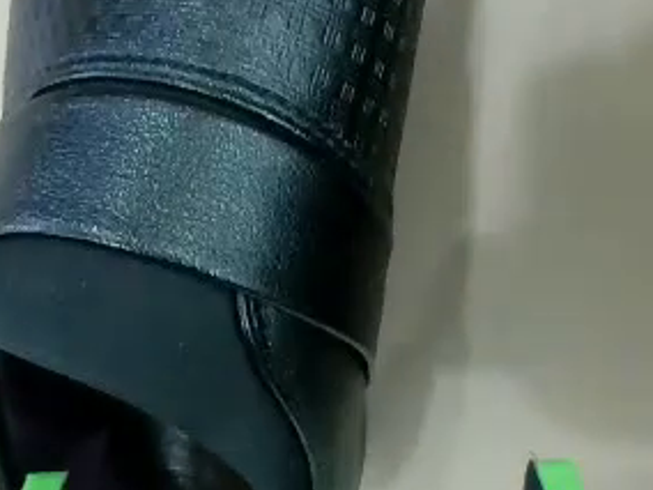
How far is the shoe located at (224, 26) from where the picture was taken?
Approximately 0.115m
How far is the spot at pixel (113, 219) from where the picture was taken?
Approximately 0.109m
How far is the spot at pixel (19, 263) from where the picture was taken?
Approximately 0.112m
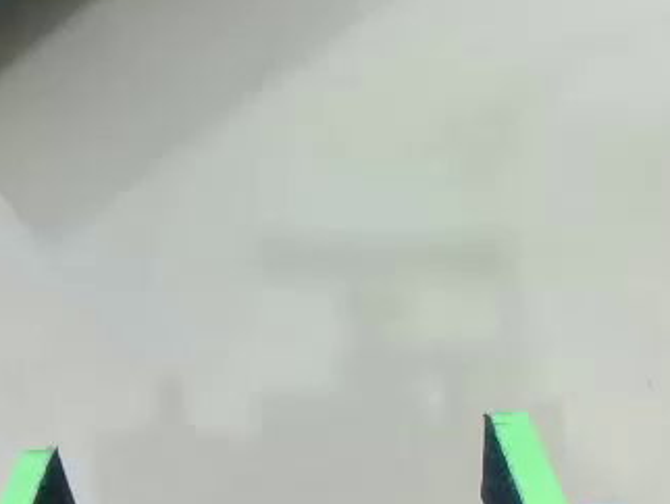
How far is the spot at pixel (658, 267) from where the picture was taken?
Approximately 0.239m
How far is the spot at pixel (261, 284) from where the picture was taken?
Approximately 0.248m
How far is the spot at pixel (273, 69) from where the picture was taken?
Approximately 0.253m
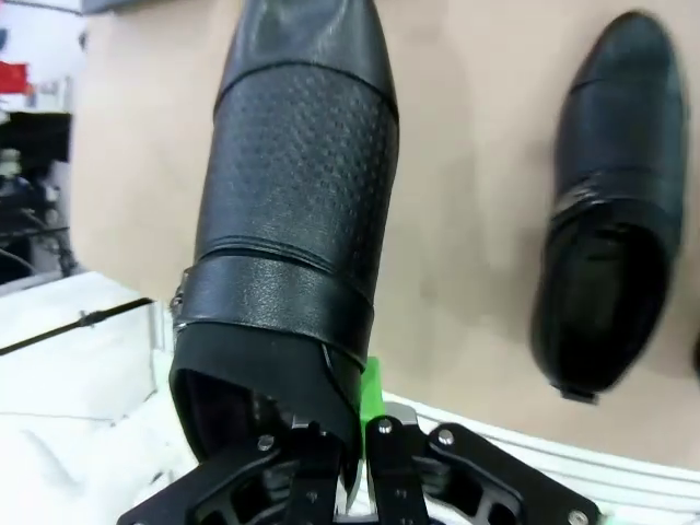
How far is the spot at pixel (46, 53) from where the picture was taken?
Approximately 1.897m
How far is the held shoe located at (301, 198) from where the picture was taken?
Approximately 0.107m
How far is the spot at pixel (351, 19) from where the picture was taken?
Approximately 0.122m
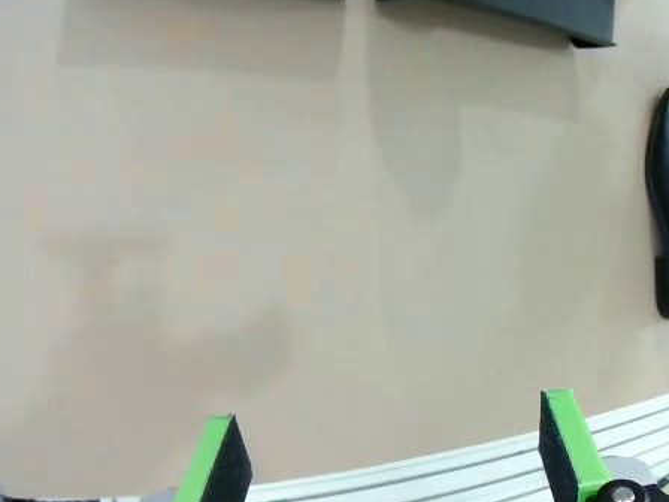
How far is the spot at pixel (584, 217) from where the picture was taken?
Approximately 0.486m
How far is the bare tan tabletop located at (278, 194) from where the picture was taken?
Approximately 0.395m
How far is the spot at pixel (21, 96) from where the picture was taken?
Approximately 0.337m
